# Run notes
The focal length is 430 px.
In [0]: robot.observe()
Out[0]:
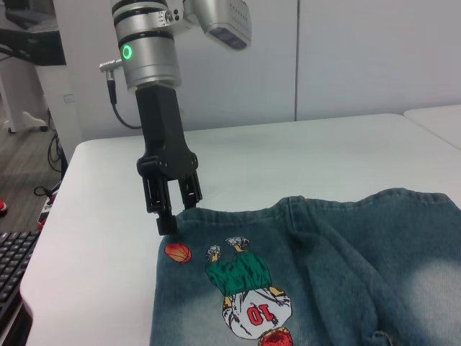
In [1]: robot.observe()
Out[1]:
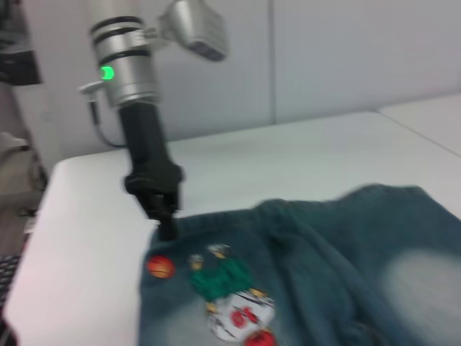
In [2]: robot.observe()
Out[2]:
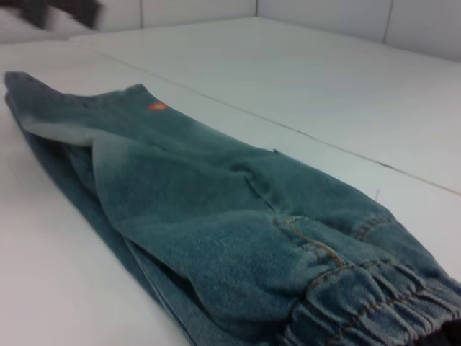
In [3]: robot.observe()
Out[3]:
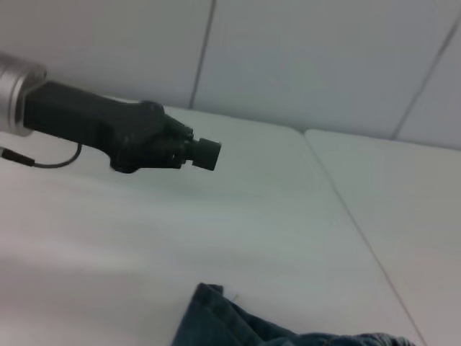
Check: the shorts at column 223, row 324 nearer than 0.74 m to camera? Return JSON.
{"estimate": true}
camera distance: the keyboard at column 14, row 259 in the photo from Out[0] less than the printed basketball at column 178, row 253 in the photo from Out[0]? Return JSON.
{"estimate": false}
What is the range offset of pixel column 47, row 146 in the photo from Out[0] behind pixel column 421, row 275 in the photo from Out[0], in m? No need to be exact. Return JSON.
{"estimate_m": 1.90}
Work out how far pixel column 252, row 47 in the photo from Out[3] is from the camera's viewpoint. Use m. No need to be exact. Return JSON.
{"estimate_m": 0.64}
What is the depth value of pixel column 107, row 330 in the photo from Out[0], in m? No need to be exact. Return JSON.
{"estimate_m": 0.36}
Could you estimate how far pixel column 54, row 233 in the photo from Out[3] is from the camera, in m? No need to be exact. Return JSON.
{"estimate_m": 0.41}
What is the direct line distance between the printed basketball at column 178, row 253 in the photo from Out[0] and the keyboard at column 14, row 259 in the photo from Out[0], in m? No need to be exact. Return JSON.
{"estimate_m": 0.41}
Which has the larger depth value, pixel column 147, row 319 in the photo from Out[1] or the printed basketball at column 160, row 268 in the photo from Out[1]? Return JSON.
{"estimate": "printed basketball at column 160, row 268 in the photo from Out[1]"}
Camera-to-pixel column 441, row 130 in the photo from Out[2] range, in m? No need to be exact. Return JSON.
{"estimate_m": 0.57}
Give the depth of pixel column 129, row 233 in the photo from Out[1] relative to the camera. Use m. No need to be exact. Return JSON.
{"estimate_m": 0.51}
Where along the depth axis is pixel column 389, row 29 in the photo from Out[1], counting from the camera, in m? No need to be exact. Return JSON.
{"estimate_m": 0.77}
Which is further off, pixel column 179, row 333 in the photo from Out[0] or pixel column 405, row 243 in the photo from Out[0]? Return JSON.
{"estimate": "pixel column 405, row 243 in the photo from Out[0]"}
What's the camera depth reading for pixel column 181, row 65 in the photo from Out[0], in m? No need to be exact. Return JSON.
{"estimate_m": 0.74}
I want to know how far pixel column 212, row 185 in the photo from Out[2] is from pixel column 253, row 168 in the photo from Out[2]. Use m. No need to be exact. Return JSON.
{"estimate_m": 0.04}
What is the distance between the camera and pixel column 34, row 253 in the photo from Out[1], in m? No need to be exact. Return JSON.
{"estimate_m": 0.49}
